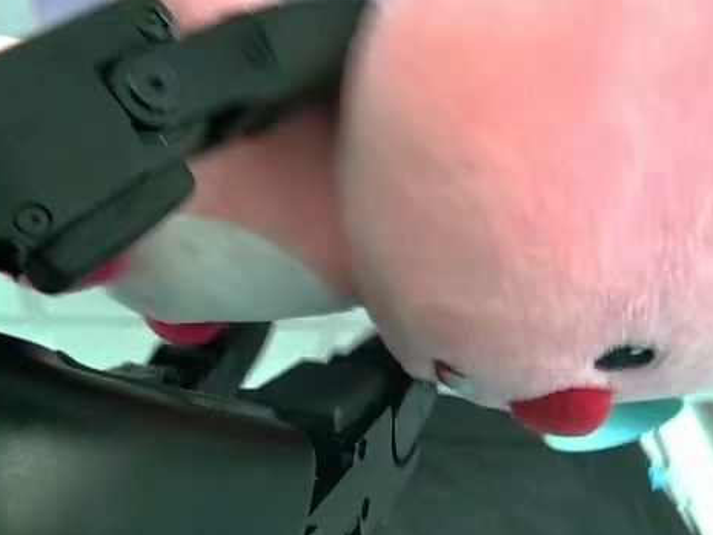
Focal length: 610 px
Quick one: depth of the point at (570, 463)? Answer in metres.
Answer:
0.872 m.
Tell me how far into the scene the point at (621, 511) sits, measured from the camera. Answer in metres.
Answer:
Maybe 0.877 m.
How far does the camera sit from the point at (461, 461)? Answer in metres.
Answer:
Roughly 0.800 m.
Measure the point at (570, 463) to the point at (461, 461), straight line. Answer in metres.
Answer:
Somewhere around 0.186 m.
Along the viewing direction, how far away is the point at (563, 506)? Answer in metres.
Answer:
0.839 m.
0.37 m — is the point at (506, 454) closer than that to the camera?
Answer:
no
How far into the scene is the point at (643, 528), counting from the camera? Answer in metres.
Answer:
It's roughly 0.881 m from the lens.
